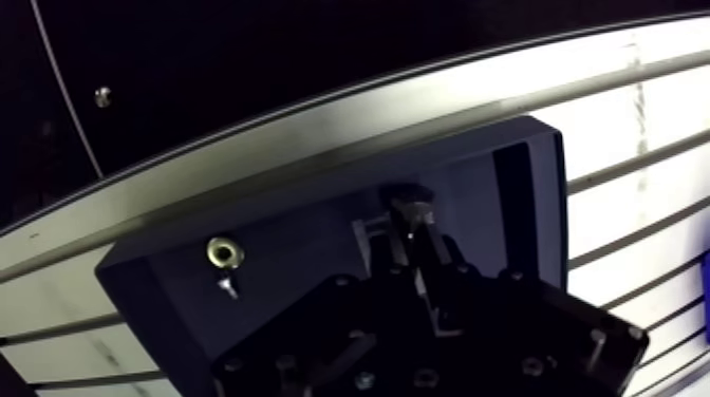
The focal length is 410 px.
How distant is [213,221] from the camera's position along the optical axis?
6.22 inches

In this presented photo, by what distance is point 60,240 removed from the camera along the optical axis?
187mm

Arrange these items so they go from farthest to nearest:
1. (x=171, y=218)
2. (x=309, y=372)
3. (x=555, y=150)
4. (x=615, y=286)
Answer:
(x=615, y=286), (x=171, y=218), (x=555, y=150), (x=309, y=372)

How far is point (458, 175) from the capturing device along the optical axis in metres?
0.172

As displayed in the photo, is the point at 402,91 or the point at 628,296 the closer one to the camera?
the point at 402,91

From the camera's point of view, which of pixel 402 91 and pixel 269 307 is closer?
pixel 402 91

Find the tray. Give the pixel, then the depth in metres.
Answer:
[305,227], 0.181 metres

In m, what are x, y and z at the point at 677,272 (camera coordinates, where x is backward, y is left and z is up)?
(-0.218, -0.248, -0.052)

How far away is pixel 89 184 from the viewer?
0.583 feet

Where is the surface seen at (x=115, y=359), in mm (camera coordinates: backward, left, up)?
(-223, 148, -103)

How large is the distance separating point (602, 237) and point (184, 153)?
0.740ft

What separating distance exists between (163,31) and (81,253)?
13.0 centimetres

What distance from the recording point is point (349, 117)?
0.168 metres

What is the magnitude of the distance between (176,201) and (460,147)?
0.128 metres

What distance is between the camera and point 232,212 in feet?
0.532

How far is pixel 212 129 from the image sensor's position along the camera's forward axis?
0.170 metres

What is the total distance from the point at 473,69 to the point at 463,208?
0.205 feet

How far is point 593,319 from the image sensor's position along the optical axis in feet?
0.339
